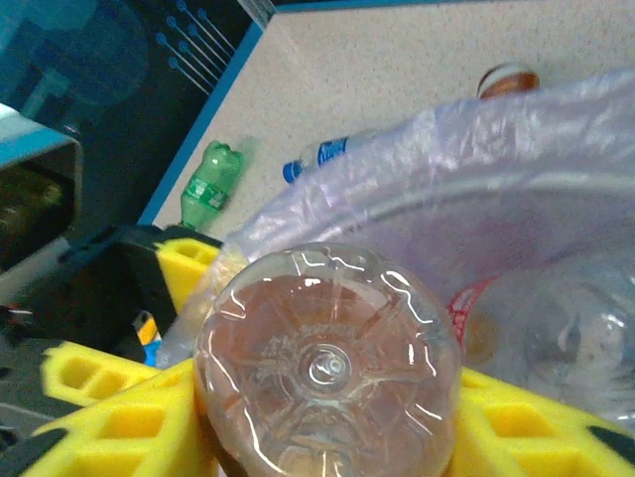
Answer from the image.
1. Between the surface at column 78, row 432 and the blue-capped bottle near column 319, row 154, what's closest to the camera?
the surface at column 78, row 432
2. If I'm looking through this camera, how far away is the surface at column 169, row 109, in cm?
74.4 centimetres
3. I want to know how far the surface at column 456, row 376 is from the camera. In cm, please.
7.5 centimetres
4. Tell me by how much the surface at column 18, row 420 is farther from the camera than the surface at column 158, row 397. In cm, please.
3.5 centimetres
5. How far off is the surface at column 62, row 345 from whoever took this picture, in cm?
12.9 centimetres
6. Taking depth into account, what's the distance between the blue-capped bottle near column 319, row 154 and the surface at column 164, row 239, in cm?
32.3 centimetres
